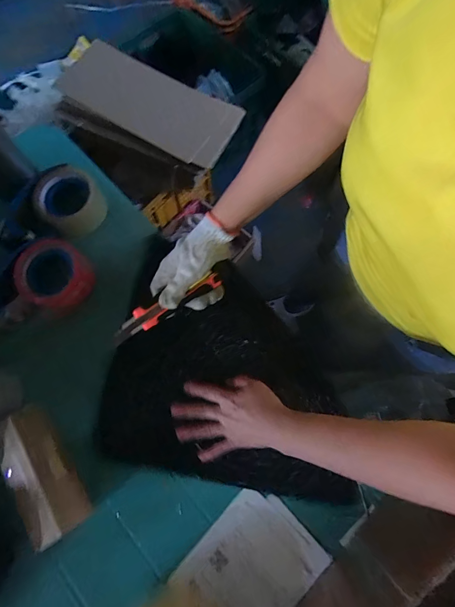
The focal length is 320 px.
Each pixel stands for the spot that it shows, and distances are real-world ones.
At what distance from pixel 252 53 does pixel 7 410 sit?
60.43 inches

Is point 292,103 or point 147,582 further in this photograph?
point 147,582

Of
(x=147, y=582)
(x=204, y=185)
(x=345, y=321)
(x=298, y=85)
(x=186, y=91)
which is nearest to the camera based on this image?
(x=298, y=85)

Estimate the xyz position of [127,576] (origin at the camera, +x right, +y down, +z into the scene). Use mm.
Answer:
(-125, 341, 401)

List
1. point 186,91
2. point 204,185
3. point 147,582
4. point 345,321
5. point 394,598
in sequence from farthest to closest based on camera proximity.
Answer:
point 204,185
point 186,91
point 345,321
point 147,582
point 394,598

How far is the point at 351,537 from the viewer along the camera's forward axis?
393 millimetres

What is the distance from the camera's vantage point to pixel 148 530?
0.414 m

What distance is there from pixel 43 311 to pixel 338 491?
18.49 inches

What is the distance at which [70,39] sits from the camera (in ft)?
6.068

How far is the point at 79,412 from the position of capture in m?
0.441

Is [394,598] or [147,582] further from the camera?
[147,582]

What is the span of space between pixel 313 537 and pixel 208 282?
13.68 inches

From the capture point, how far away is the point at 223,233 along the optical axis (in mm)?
399

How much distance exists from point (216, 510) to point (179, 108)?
3.128 feet

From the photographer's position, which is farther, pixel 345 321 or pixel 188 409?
pixel 345 321

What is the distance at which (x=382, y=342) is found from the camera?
70.4 cm

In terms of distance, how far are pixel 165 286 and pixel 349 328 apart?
0.477m

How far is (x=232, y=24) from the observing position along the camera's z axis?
119.8 cm

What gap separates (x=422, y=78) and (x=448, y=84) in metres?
0.014

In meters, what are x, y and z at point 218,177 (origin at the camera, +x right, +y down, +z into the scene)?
(-0.035, -0.487, 1.242)

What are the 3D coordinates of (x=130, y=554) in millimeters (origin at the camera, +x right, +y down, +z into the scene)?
(-123, 320, 409)

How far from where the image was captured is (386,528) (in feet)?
1.187

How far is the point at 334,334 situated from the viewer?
737mm
